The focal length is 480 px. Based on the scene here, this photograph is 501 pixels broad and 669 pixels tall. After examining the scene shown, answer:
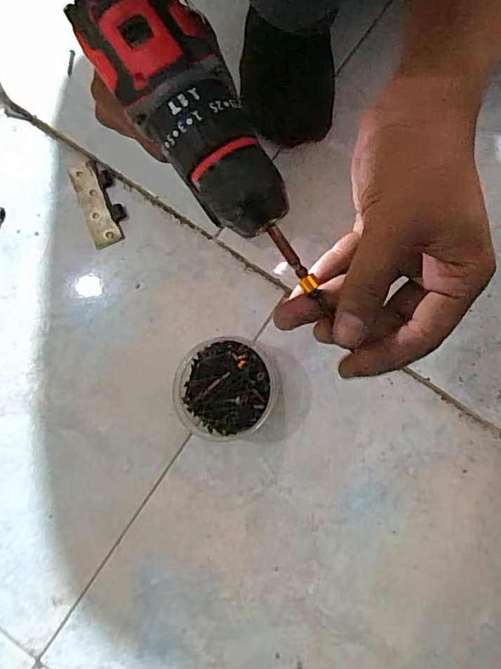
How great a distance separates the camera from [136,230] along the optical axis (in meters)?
0.535

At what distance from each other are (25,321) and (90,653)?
0.305 meters

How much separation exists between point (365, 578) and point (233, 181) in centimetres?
40.7

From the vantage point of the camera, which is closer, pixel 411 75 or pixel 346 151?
pixel 411 75

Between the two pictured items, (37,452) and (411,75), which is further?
(37,452)

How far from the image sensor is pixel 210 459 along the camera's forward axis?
51.3 cm

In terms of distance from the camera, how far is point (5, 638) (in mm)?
541

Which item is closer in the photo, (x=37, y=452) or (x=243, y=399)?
(x=243, y=399)

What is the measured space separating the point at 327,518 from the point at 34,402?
1.009 ft

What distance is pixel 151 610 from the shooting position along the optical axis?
520mm

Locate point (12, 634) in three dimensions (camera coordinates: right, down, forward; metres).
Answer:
(-0.202, 0.252, 0.541)

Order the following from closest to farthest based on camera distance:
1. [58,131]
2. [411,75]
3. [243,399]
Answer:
[411,75] < [243,399] < [58,131]

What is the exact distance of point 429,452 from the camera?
48.5cm

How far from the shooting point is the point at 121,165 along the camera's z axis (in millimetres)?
528

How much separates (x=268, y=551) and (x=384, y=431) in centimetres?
15.1

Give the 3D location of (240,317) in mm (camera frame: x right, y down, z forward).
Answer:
(-6, -23, 515)

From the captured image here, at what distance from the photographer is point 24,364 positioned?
0.543 m

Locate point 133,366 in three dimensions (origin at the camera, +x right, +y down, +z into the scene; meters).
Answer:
(-0.111, 0.023, 0.527)

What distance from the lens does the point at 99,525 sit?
0.531 m

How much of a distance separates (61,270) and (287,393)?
0.269 meters

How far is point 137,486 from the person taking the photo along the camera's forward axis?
0.526 meters

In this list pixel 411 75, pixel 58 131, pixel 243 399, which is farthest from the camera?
pixel 58 131

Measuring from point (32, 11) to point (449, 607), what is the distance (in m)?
0.766
